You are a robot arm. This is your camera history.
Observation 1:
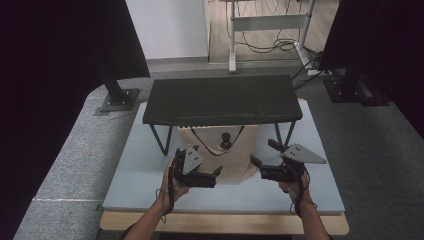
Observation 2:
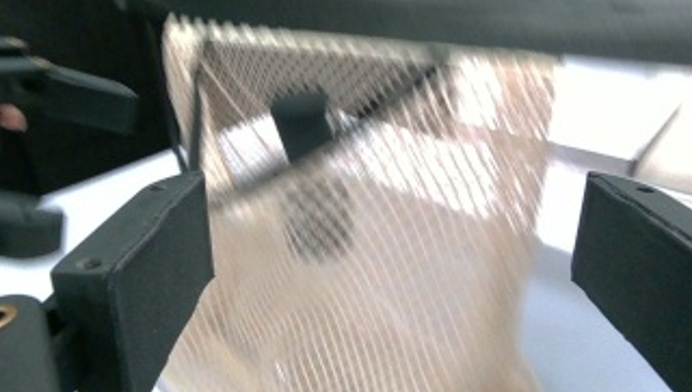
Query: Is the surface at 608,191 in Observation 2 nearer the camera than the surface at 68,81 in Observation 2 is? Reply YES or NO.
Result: YES
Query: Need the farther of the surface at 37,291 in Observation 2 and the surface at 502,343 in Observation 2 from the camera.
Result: the surface at 37,291 in Observation 2
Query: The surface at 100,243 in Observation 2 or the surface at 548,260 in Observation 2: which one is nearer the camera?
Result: the surface at 100,243 in Observation 2
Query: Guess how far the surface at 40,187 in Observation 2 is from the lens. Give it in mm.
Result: 1150 mm
